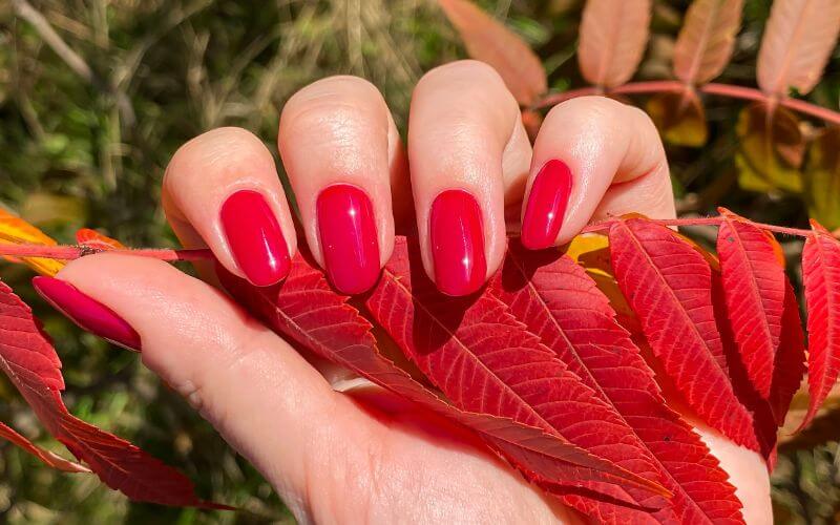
The physical length of the leaf seen at [362, 357] comes to roughly 7.9 centimeters.
